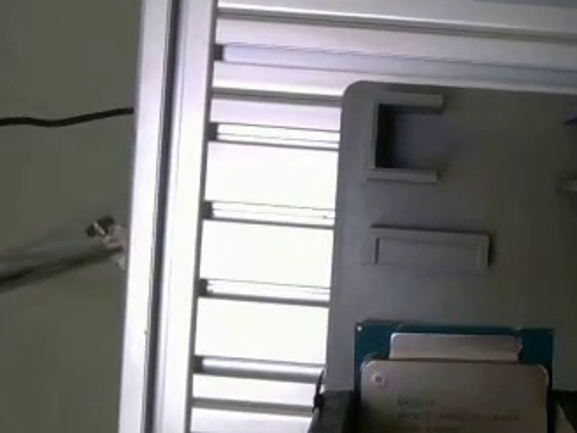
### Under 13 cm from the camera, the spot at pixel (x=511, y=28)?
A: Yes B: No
B

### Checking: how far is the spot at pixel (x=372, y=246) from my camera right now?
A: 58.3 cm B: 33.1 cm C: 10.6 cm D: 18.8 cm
B

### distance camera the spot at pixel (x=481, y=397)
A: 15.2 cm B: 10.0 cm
A

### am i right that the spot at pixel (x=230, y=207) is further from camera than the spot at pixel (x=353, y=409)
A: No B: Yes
B

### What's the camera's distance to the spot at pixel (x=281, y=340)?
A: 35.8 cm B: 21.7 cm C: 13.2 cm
A

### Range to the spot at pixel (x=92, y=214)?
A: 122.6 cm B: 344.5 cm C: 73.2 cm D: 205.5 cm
A

